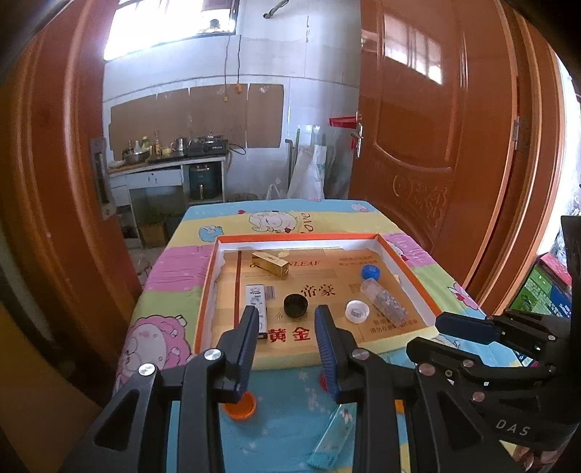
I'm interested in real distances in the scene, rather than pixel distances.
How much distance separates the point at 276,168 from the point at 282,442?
2171 millimetres

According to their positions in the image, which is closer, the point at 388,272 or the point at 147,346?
the point at 147,346

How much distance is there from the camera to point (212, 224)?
480mm

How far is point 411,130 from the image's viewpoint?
69.1 centimetres

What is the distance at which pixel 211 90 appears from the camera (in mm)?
1665

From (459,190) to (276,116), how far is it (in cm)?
184.5

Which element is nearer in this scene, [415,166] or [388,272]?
[388,272]

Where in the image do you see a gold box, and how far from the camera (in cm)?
(270, 263), 32.9 cm

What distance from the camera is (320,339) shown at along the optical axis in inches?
3.71

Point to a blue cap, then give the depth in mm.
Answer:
(370, 272), 327 mm

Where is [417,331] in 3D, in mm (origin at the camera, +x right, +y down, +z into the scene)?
(146, 105, 207)

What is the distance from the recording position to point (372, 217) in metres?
0.573

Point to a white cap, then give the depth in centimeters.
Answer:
[356,311], 26.0 centimeters

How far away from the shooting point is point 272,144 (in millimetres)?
2051

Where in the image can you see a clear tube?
[387,300]

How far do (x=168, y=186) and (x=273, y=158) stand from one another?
39.91 inches

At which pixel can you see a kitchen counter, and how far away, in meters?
(166,164), 1.426 meters

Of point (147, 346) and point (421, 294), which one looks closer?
point (147, 346)

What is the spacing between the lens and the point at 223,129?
6.155 feet

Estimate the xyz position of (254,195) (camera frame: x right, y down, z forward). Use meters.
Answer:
(-0.354, -0.402, 2.155)

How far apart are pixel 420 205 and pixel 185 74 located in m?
2.179

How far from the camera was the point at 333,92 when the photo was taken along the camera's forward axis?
1.904m

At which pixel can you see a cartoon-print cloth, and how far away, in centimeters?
(279, 222), 49.8 centimeters
